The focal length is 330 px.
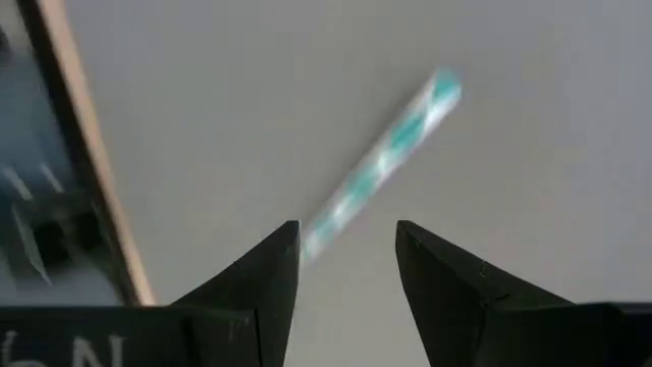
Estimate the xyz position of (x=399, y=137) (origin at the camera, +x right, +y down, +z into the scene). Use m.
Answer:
(0.038, -0.022, 0.167)

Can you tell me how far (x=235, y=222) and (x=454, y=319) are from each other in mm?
161

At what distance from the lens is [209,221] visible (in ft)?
0.705

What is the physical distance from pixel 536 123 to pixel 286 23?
0.139m

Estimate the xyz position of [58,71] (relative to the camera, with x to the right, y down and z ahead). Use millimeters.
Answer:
(-189, -77, 232)

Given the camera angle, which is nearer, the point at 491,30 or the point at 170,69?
the point at 491,30

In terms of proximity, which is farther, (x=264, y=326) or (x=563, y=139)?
(x=563, y=139)

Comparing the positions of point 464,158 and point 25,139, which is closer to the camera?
point 464,158

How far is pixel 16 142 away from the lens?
0.733 feet

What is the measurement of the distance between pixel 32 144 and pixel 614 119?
344mm

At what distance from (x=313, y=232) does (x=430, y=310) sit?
0.116 m

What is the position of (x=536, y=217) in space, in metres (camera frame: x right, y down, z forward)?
(0.105, 0.018, 0.162)

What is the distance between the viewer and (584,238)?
0.518ft

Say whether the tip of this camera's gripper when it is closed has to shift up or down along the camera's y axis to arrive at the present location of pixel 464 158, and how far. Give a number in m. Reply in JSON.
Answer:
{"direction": "up", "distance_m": 0.030}

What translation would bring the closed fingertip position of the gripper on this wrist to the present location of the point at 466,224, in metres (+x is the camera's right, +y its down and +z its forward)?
(0.063, 0.004, 0.063)

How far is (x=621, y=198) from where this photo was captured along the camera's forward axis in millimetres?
151

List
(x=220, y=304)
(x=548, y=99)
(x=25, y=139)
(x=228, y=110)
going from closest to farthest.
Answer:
(x=220, y=304)
(x=548, y=99)
(x=228, y=110)
(x=25, y=139)

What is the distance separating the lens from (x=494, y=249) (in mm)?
170

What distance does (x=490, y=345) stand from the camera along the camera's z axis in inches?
2.39

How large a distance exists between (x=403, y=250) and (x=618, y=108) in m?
0.128

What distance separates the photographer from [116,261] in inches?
9.05

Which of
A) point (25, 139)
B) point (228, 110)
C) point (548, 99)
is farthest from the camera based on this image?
point (25, 139)

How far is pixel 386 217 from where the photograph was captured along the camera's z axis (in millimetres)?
183

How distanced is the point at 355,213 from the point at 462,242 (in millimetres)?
58

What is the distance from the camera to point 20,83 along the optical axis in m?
0.237

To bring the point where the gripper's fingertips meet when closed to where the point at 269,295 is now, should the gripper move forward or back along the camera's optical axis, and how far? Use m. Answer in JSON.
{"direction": "back", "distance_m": 0.045}

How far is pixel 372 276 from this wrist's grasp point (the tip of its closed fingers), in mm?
90
